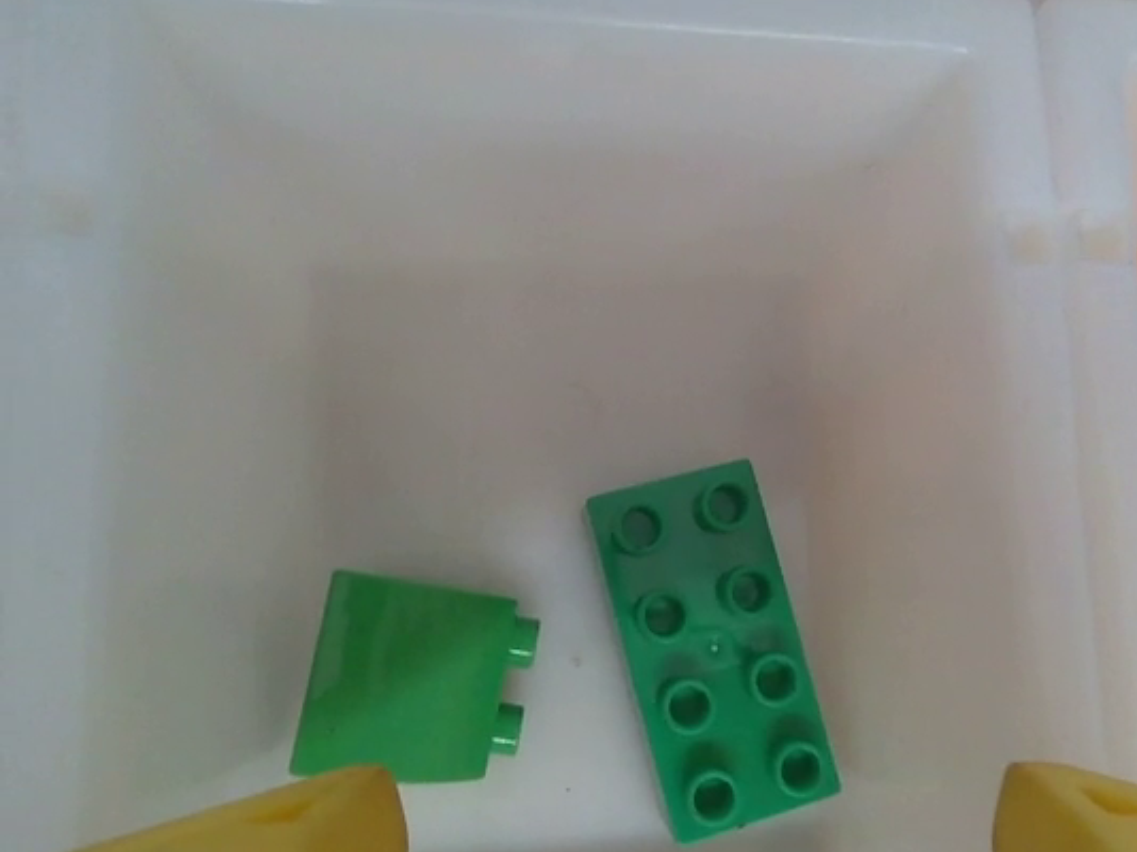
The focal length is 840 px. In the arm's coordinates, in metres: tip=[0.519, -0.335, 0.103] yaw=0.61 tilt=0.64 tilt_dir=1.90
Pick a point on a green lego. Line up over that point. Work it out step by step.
Green lego: at (727, 699)
Going straight down, the gripper lands at: (621, 734)
Error right in the image ≈ 0.016 m
Error up in the image ≈ 0.007 m
Image right, in the arm's axes = (cos(yaw), sin(yaw)) = (cos(0.61), sin(0.61)) = (0.820, 0.573)
Image up, in the arm's axes = (-sin(yaw), cos(yaw)) = (-0.573, 0.820)
Move = error right × image right + error up × image up = 0.016 × (0.820, 0.573) + 0.007 × (-0.573, 0.820) = (0.009, 0.015) m
Goal = tip + move = (0.519, -0.335) + (0.009, 0.015) = (0.528, -0.320) m
Distance to move = √(0.009² + 0.015²) = 0.017 m
Lined up before moving (within 0.02 m)? 0.017 < 0.02, so yes
